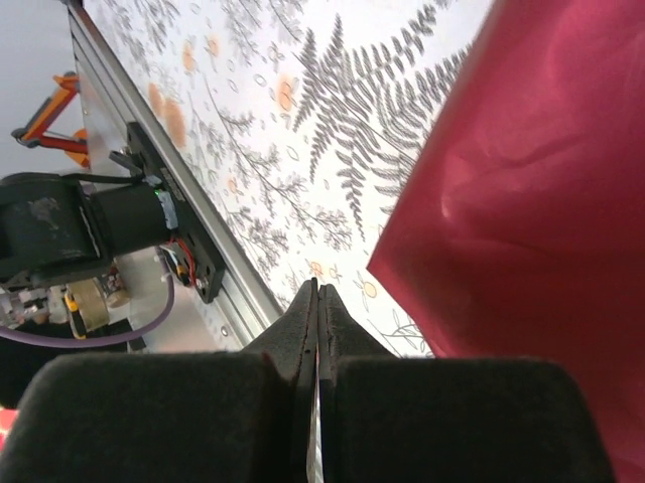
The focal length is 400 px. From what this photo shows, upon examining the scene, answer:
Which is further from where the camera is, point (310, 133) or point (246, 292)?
point (246, 292)

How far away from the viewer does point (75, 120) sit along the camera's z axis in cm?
60.2

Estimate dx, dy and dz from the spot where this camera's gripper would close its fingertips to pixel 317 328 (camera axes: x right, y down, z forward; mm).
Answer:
(0, 3, -51)

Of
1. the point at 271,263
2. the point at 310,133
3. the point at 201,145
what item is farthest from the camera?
the point at 201,145

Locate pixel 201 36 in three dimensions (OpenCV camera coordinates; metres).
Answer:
(-0.080, -0.131, 0.253)

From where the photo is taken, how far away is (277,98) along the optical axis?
210 mm

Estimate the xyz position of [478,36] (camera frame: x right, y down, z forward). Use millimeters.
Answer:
(47, -62, 119)

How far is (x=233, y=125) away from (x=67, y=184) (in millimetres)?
166

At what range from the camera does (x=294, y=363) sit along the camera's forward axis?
0.242 feet

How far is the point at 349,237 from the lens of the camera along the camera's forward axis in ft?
0.651

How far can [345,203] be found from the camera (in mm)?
193

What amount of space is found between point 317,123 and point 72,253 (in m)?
0.234

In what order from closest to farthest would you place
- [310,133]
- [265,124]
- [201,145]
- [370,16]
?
[370,16] < [310,133] < [265,124] < [201,145]

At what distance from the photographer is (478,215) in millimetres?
123

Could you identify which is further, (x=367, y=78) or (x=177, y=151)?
(x=177, y=151)

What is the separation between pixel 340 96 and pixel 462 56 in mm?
60

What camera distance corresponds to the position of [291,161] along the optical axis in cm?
21.7

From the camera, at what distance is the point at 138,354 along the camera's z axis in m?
0.035

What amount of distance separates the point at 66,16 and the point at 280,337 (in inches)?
23.41

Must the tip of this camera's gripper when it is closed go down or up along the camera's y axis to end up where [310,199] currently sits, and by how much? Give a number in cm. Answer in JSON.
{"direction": "up", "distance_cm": 4.1}

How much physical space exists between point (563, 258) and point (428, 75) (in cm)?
7.5

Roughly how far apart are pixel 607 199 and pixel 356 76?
0.104 m

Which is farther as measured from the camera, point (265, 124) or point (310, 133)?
point (265, 124)

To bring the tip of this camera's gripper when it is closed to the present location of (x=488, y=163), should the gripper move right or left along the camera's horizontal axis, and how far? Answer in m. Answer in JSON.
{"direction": "right", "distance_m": 0.050}

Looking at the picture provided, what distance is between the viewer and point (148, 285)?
58.3 centimetres

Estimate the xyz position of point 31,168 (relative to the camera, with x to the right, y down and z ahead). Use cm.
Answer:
(-46.4, -11.3, 62.1)

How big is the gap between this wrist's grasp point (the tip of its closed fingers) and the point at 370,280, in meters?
0.052
